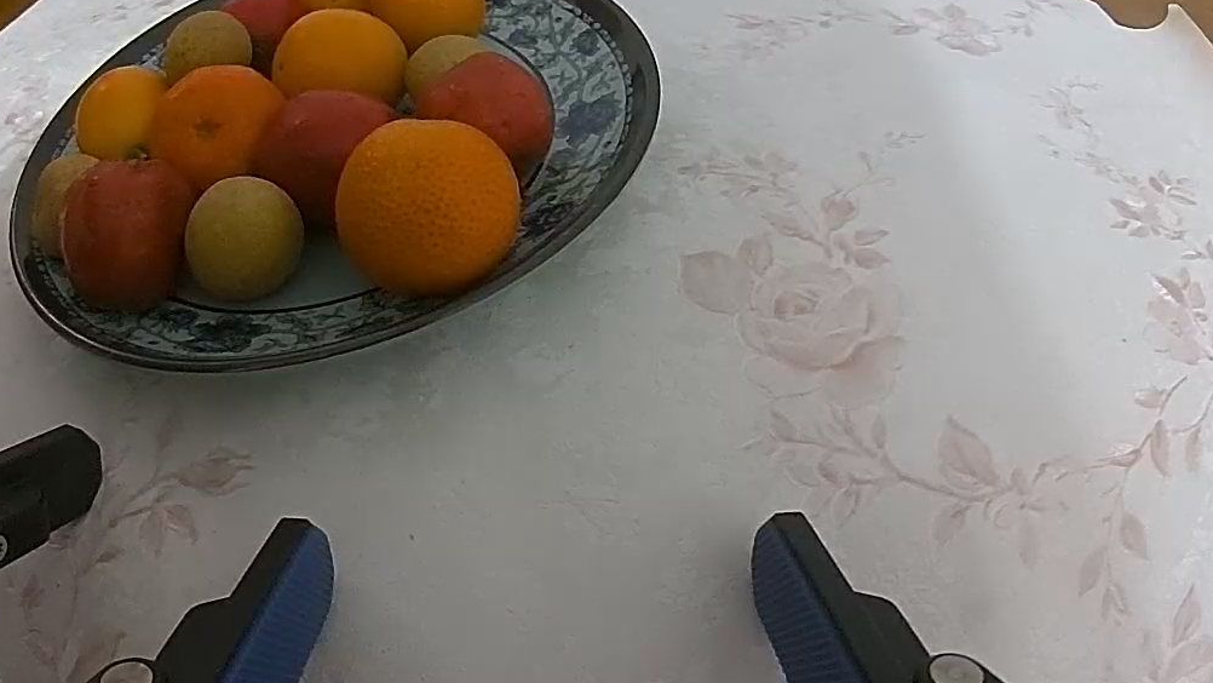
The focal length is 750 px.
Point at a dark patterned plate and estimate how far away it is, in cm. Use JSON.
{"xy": [559, 26], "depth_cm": 20.7}
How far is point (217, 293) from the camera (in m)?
0.148
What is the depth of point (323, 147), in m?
0.146
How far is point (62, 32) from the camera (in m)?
0.268
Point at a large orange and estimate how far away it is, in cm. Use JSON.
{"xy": [425, 200], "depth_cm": 12.9}
